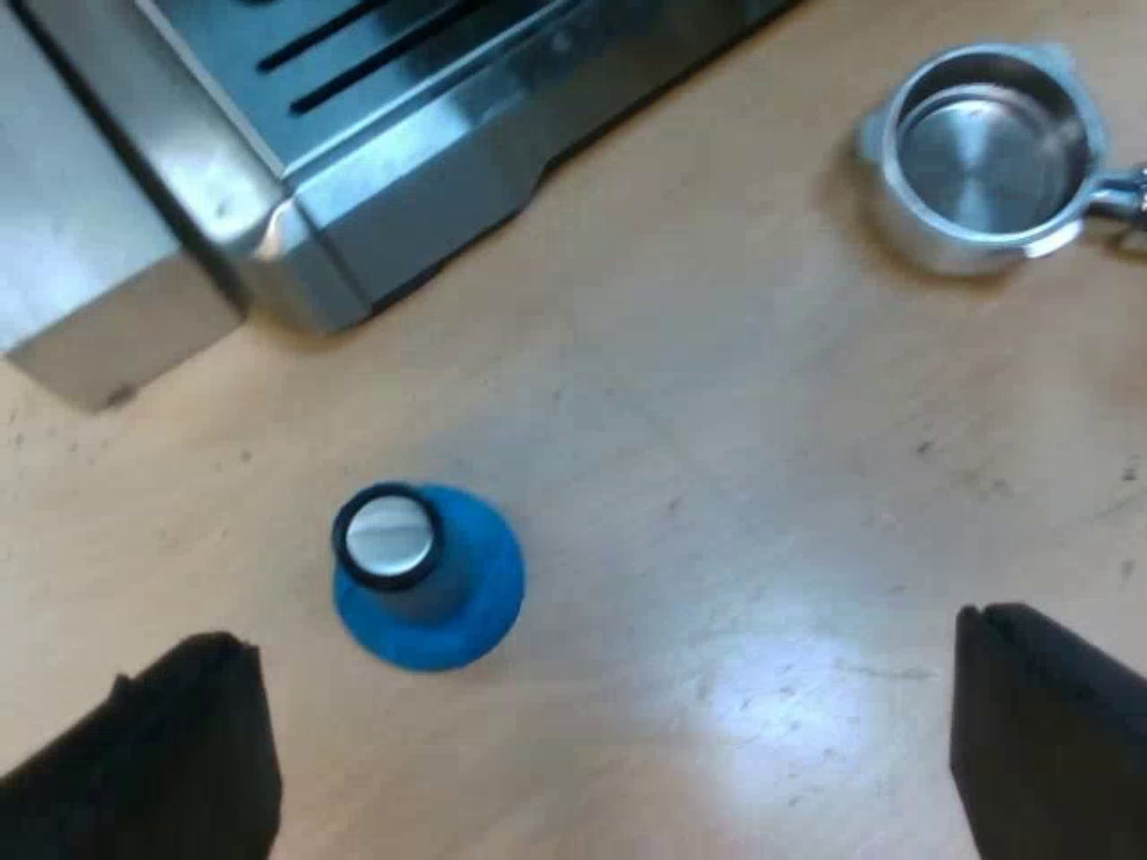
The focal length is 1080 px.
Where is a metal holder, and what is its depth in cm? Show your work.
Pixel: (990, 158)
Edges: (970, 45), (1027, 258)
Apparent span = sqrt((1027 - 970)^2 + (258 - 45)^2) = 220 px
Actual span ≈ 6.2 cm
Distance from the camera = focal length * actual span / apparent span = 1080 * 6.2 / 220 = 30.4 cm
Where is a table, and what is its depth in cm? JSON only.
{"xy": [769, 484], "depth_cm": 30.8}
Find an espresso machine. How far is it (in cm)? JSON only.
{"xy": [413, 128], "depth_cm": 27.7}
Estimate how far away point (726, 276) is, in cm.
32.5
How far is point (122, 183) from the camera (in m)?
0.275
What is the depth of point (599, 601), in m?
0.299
